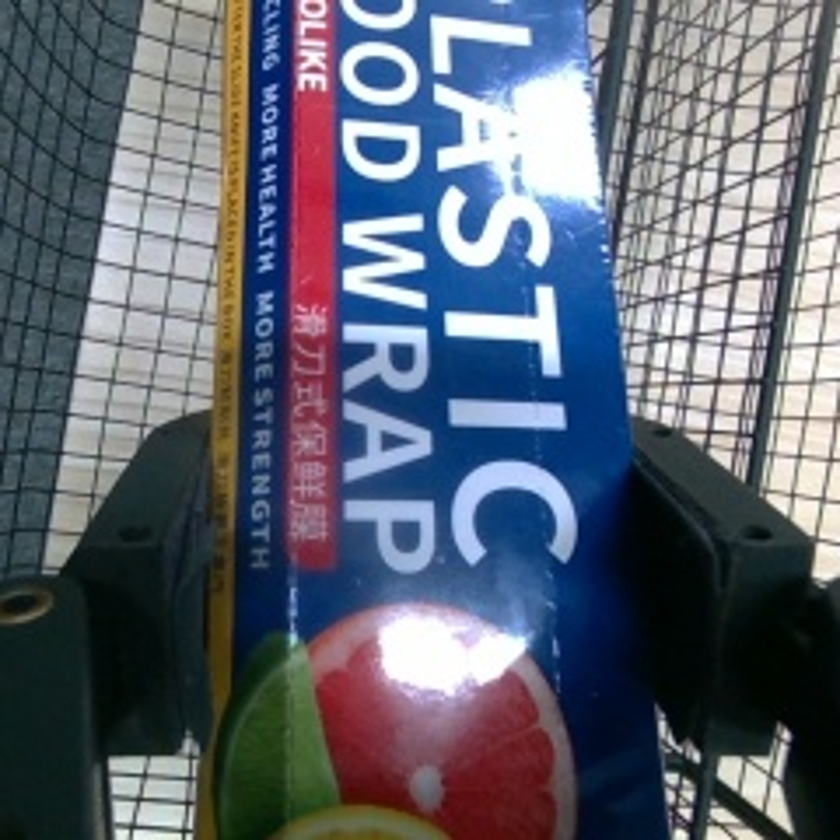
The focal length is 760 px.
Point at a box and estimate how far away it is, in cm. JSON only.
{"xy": [432, 705], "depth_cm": 7.7}
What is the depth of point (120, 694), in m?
0.074
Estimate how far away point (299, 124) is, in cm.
9.1
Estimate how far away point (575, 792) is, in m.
0.077
